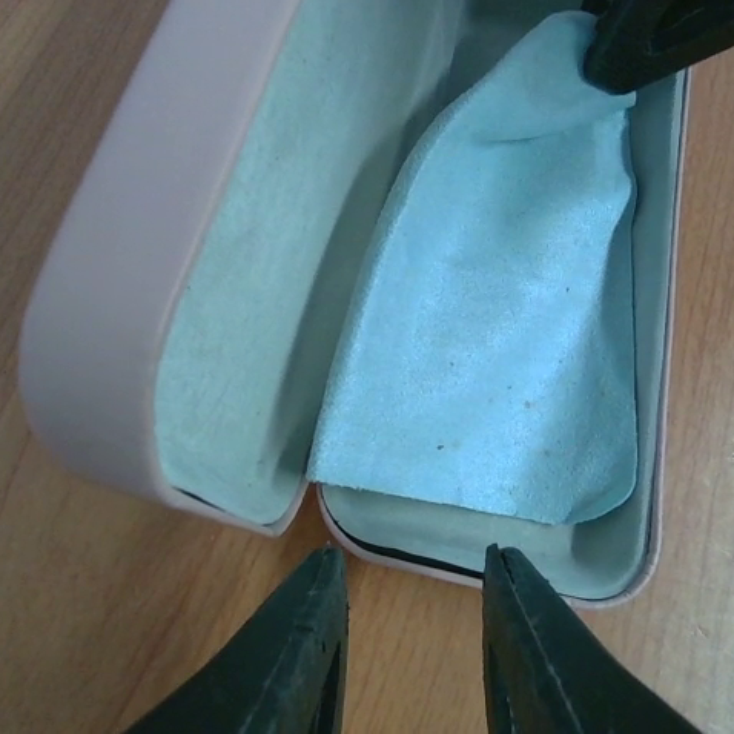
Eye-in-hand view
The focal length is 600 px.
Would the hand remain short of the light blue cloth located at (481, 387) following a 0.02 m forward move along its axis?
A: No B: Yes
B: Yes
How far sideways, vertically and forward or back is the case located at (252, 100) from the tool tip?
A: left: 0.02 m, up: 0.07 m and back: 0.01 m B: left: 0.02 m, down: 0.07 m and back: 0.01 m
A: left: 0.02 m, up: 0.07 m and back: 0.01 m
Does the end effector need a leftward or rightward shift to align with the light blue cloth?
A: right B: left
A: right
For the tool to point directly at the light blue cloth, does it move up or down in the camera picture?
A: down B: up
B: up
